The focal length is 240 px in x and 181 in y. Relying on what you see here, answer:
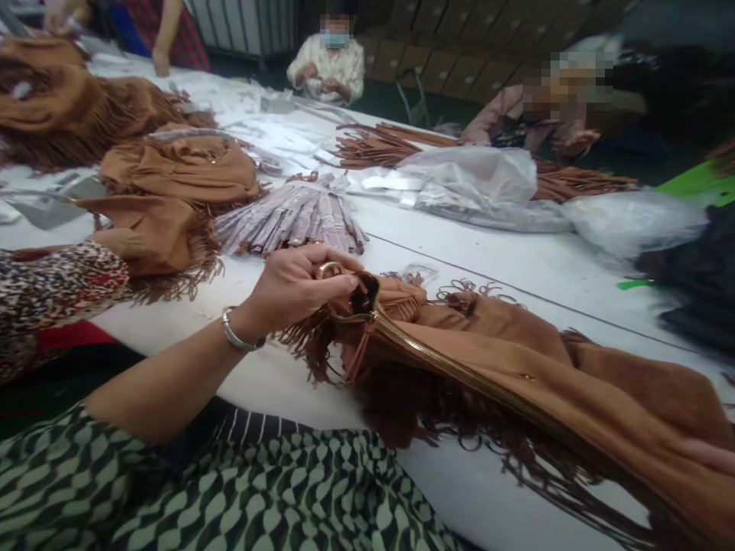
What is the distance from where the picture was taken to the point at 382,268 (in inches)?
27.04

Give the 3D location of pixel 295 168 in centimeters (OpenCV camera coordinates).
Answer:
(-27.4, -53.4, 87.9)

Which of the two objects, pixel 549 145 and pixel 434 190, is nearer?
pixel 434 190

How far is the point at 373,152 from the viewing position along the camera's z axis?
995 mm

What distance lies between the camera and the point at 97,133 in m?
0.651

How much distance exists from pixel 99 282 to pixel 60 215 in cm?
59.0

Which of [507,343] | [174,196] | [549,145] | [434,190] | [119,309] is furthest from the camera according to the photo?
[549,145]

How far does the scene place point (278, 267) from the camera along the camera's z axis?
0.609 feet

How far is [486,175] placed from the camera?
2.875 ft

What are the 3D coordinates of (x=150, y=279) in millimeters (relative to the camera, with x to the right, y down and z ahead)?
(-534, 15, 506)

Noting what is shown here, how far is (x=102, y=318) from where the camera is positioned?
0.427 m

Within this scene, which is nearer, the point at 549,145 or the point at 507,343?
the point at 507,343

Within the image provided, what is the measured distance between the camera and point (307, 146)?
0.942 meters

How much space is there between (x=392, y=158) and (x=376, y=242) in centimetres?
56.0

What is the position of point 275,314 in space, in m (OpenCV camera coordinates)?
(-0.074, 0.042, 0.182)

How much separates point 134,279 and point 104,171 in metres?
0.495

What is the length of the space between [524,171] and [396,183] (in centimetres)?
38.4

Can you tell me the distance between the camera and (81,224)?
20.95 inches

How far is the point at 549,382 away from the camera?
297 mm

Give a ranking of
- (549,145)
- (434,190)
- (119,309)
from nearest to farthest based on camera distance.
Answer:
(119,309), (434,190), (549,145)

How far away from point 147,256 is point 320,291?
508mm

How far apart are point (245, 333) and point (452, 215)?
34.17 inches
